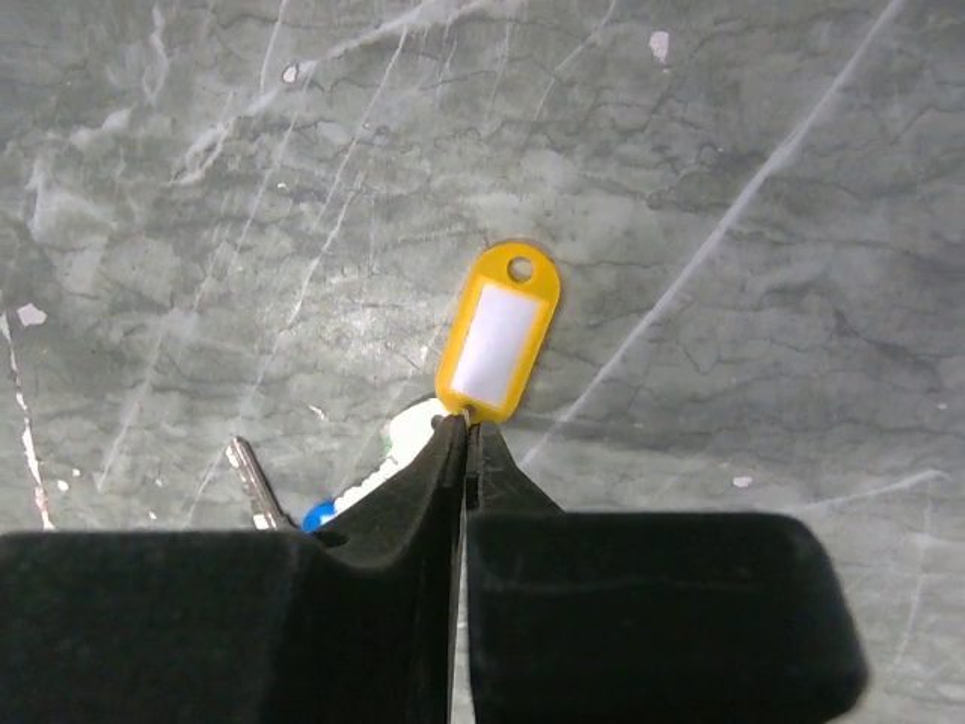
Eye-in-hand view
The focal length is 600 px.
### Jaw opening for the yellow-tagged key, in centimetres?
2.2 centimetres

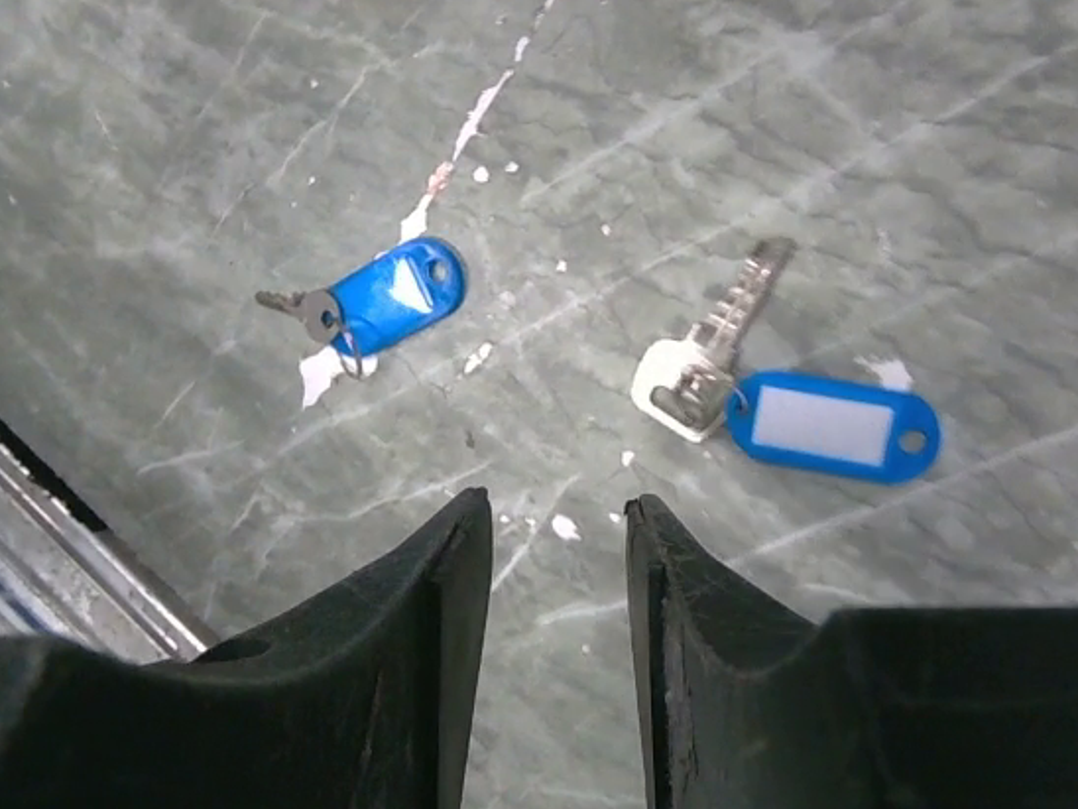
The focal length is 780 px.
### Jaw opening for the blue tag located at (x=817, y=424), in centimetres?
2.2 centimetres

